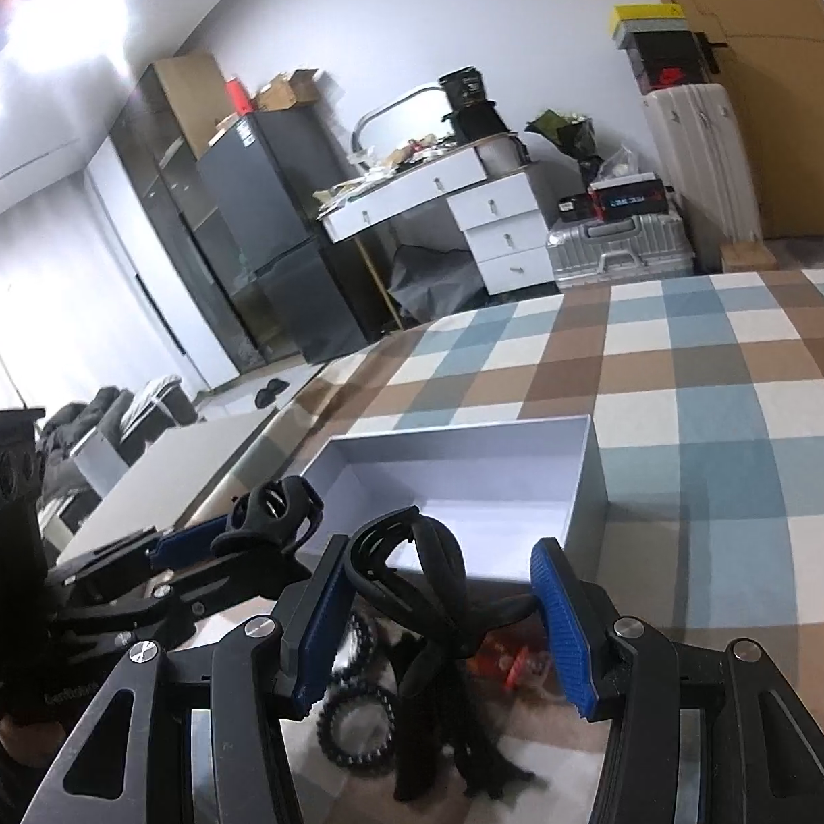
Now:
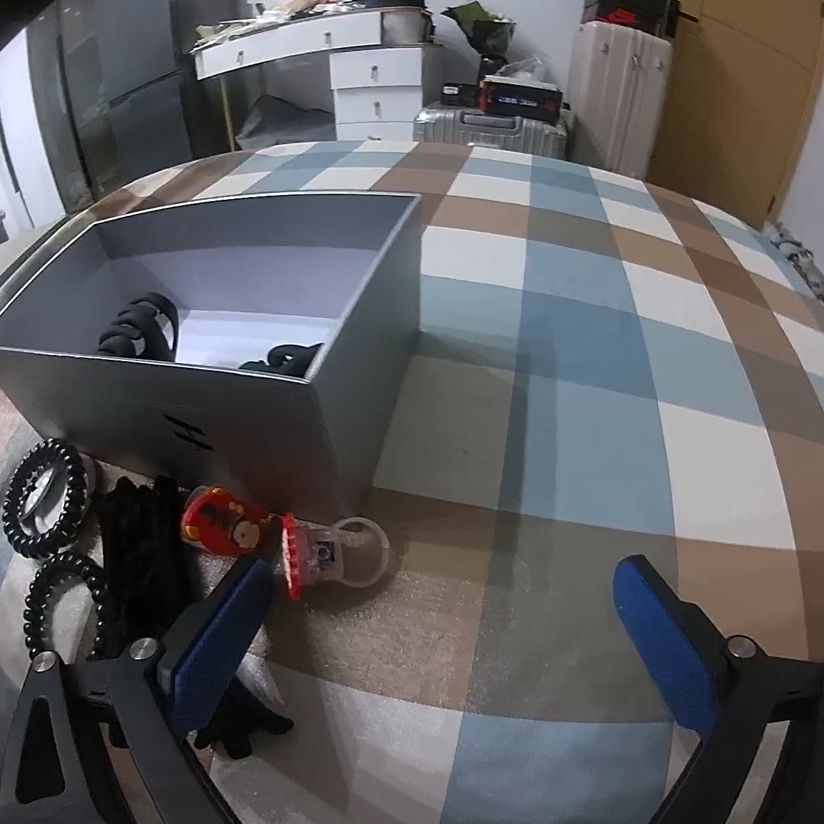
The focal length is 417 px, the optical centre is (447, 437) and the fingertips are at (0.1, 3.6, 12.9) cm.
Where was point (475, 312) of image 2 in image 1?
[646, 474]
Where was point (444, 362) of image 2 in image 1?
[628, 524]
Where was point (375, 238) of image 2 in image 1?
[573, 448]
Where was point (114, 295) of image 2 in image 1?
[361, 491]
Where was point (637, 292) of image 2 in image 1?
[768, 414]
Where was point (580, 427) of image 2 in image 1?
[728, 555]
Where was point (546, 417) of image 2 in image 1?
[703, 552]
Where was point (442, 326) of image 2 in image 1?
[624, 494]
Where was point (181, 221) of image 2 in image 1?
[414, 442]
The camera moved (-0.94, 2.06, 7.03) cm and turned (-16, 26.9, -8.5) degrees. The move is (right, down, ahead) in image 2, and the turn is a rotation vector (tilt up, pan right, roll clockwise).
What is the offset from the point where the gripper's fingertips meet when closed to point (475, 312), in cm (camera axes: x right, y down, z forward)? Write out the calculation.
Same point in image 1: (646, 474)
Lens distortion: too large to triangulate
Depth ≈ 18.9 cm
Right of the camera ≈ 1.3 cm
Down from the camera ≈ -5.9 cm
From the fingertips = (right, down, depth) - fingertips = (1.3, -5.9, 18.9) - (0.1, 3.6, 12.9) = (1.2, -9.5, 6.0) cm
Between the fingers? no
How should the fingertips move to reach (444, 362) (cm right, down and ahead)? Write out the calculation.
Same point in image 1: (628, 524)
Lens distortion: too large to triangulate
Depth ≈ 16.8 cm
Right of the camera = (x - centre x) * depth / focal length = (444 - 447) * 16.8 / 417 = -0.1 cm
Down from the camera = (y - centre y) * depth / focal length = (362 - 437) * 16.8 / 417 = -3.0 cm
From the fingertips = (right, down, depth) - fingertips = (-0.1, -3.0, 16.8) - (0.1, 3.6, 12.9) = (-0.2, -6.6, 3.9) cm
Between the fingers? no
